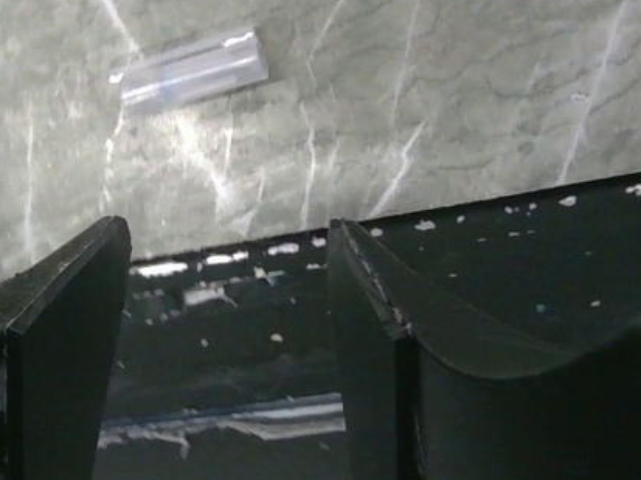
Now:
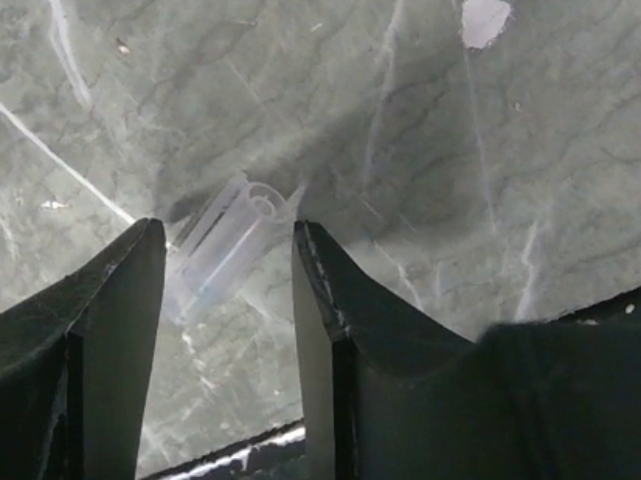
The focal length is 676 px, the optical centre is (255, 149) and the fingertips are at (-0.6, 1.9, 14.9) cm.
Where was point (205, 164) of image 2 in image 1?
out of view
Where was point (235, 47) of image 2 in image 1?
out of view
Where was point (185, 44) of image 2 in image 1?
out of view
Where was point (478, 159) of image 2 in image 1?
[402, 56]
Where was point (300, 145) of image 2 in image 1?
out of view
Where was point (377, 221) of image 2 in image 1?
[311, 83]
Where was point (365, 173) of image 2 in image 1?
[318, 39]
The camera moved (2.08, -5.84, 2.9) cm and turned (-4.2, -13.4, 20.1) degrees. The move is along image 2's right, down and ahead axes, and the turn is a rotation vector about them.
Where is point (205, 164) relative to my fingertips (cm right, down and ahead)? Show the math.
Same point in image 1: out of view, so can't triangulate
Estimated depth ≈ 14.7 cm
Right of the camera = (x - centre x) · depth / focal length = (205 - 255) · 14.7 / 676 = -1.1 cm
Down from the camera = (y - centre y) · depth / focal length = (164 - 149) · 14.7 / 676 = 0.3 cm
From the fingertips = (right, down, depth) - fingertips = (-1.1, 0.3, 14.7) - (-0.6, 1.9, 14.9) = (-0.5, -1.6, -0.2) cm
Would closing now pinch that exact spot? maybe
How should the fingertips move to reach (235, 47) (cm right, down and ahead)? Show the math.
Same point in image 1: out of view, so can't triangulate
Estimated depth ≈ 13.2 cm
Right of the camera = (x - centre x) · depth / focal length = (235 - 255) · 13.2 / 676 = -0.4 cm
Down from the camera = (y - centre y) · depth / focal length = (47 - 149) · 13.2 / 676 = -2.0 cm
From the fingertips = (right, down, depth) - fingertips = (-0.4, -2.0, 13.2) - (-0.6, 1.9, 14.9) = (0.2, -3.9, -1.7) cm
Would closing now pinch that exact spot? no
